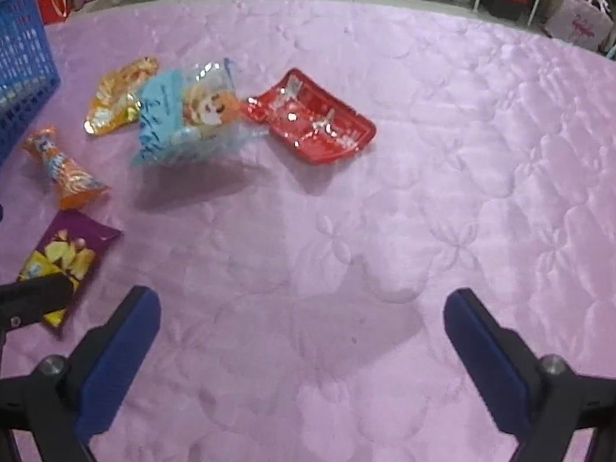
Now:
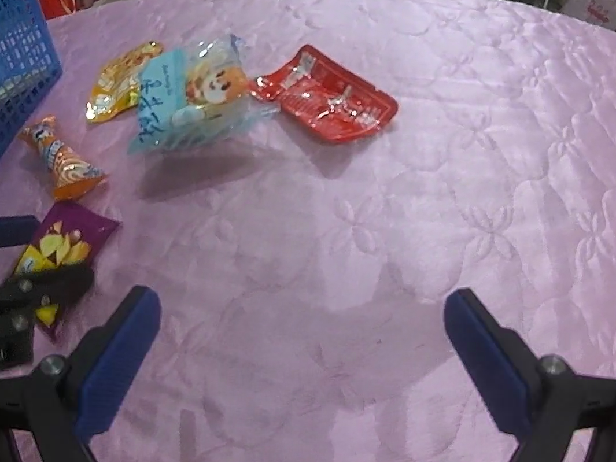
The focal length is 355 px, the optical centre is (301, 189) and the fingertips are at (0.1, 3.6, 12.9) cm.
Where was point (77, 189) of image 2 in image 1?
[80, 199]
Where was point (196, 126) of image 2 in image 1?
[192, 145]
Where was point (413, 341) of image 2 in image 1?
[384, 340]
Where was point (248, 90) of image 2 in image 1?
[240, 113]
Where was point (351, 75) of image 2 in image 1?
[334, 99]
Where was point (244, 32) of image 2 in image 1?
[236, 51]
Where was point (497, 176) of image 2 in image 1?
[464, 195]
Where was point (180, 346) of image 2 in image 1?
[179, 343]
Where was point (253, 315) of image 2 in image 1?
[245, 316]
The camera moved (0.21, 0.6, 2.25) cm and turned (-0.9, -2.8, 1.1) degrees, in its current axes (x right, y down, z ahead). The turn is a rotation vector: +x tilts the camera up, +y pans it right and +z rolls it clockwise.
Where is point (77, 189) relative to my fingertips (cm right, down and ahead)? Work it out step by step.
Same point in image 1: (80, 199)
Lens distortion: large, but it mostly cancels out here
Without the rotation = (80, 199) rotated by (0.9, 2.8, -1.1) degrees = (104, 197)
Shift in x = 104 - 77 = 27 px
Pixels from centre = 104 - 301 = -197 px
Depth = (focal length * move right - pixels from centre * move ahead) / shift = (355 * 0.21 - (-197) * 2.25) / 27 = (74.55 - (-443.25)) / 27 = 517.8 / 27 = 19.2 cm
Right of the camera ≈ -14.2 cm
Down from the camera ≈ 0.0 cm
From the fingertips = (right, down, depth) - fingertips = (-14.2, 0.0, 19.2) - (0.1, 3.6, 12.9) = (-14.3, -3.6, 6.3) cm
Between the fingers? no
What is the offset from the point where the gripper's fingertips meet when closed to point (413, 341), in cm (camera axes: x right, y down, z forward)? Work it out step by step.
Same point in image 1: (384, 340)
Lens distortion: too large to triangulate
Depth ≈ 13.9 cm
Right of the camera ≈ 4.8 cm
Down from the camera ≈ 6.6 cm
From the fingertips = (right, down, depth) - fingertips = (4.8, 6.6, 13.9) - (0.1, 3.6, 12.9) = (4.7, 3.0, 1.0) cm
Between the fingers? no
